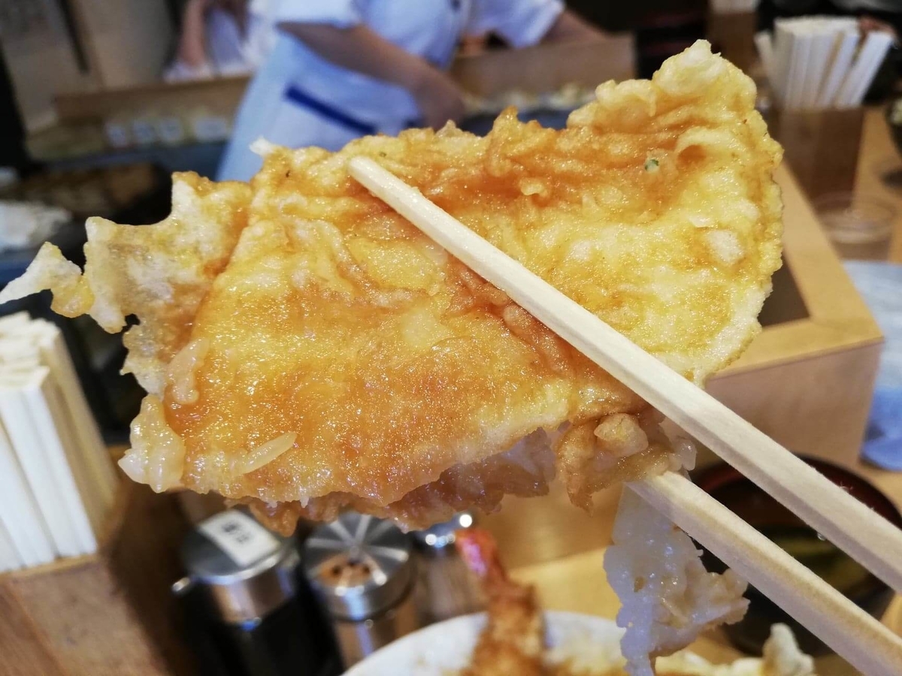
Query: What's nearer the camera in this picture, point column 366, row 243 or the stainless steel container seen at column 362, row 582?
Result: point column 366, row 243
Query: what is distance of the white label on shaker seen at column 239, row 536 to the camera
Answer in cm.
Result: 43 centimeters
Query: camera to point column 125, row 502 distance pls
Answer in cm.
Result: 41 centimeters
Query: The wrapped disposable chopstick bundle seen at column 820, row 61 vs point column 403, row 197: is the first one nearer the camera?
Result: nope
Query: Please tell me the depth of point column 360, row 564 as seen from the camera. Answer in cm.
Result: 44 centimeters
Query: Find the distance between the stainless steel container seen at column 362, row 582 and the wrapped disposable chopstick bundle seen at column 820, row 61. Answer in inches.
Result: 20 inches
